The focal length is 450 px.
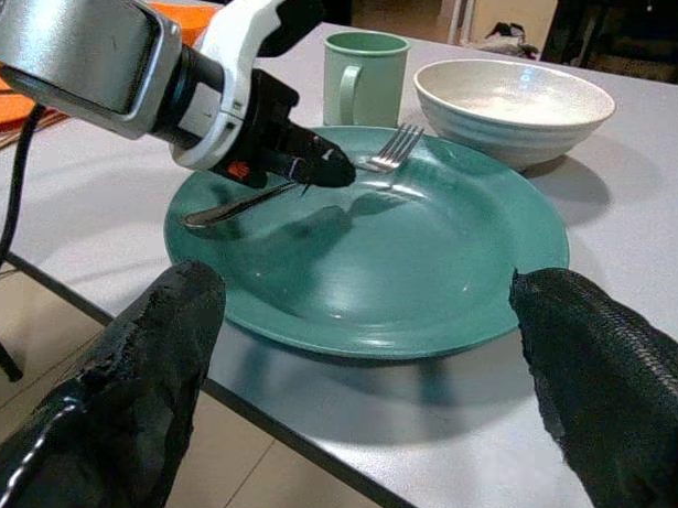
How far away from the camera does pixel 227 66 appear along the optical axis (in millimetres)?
207

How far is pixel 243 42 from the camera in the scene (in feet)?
0.672

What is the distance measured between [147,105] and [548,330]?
0.566 ft

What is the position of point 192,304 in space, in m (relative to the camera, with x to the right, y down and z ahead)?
(-0.027, 0.009, 0.082)

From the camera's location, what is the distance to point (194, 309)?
8.2 centimetres

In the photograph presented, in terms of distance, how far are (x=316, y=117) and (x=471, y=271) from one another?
0.823 ft

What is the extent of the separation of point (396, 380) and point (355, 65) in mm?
273

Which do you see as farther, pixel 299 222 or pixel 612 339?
pixel 299 222

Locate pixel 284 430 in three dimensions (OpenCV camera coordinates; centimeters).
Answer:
(-2.4, 7.7, 19.5)

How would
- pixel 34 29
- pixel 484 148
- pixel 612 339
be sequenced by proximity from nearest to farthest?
pixel 612 339 < pixel 34 29 < pixel 484 148

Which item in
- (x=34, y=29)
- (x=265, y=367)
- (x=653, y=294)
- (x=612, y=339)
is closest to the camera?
(x=612, y=339)

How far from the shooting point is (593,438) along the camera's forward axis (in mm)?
72

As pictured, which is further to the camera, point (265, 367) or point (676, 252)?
point (676, 252)

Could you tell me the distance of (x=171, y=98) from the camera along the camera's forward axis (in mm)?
193

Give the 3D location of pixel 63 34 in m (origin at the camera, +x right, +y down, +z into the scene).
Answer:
(-0.098, -0.078, 0.158)

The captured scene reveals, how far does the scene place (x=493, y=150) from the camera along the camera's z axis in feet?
1.085

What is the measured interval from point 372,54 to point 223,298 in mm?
326

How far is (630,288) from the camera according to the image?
0.265 metres

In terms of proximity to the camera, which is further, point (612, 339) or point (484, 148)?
point (484, 148)

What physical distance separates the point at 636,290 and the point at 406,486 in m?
0.188

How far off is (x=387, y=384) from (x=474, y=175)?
0.176 metres

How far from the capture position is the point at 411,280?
253mm

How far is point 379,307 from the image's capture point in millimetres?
238
